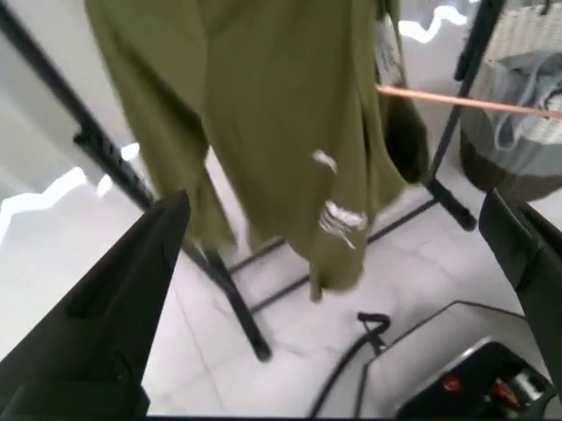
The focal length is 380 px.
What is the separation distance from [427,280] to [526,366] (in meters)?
0.38

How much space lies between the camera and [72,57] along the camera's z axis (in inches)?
42.66

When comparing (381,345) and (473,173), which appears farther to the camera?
(473,173)

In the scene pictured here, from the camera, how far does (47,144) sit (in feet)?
3.95

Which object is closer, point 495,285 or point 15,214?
point 495,285

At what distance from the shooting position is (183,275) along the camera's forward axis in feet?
3.95

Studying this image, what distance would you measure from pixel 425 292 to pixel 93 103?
3.799 ft

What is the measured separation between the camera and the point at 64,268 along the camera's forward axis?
127.7 centimetres

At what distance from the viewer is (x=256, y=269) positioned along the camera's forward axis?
3.884ft

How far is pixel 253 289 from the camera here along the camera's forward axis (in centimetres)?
115.6

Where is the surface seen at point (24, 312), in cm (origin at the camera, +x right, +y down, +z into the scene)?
(-79.3, 31.8, 122.2)

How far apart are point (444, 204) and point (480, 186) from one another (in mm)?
133

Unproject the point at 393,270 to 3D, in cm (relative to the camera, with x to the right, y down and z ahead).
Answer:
(33.9, 18.0, 112.3)

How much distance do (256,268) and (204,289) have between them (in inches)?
6.72

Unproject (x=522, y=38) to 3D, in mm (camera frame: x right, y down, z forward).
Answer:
(656, -470, 990)

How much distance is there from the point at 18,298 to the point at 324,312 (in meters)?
0.97

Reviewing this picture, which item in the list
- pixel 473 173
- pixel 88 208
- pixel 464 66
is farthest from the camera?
pixel 88 208

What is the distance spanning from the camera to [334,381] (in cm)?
100.2

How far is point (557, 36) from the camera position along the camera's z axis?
0.98 meters

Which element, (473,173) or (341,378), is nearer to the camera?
(341,378)

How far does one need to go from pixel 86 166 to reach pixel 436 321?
1.19 meters

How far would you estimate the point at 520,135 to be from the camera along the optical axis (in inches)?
33.77

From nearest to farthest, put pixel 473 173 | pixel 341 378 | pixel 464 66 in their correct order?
pixel 464 66
pixel 341 378
pixel 473 173
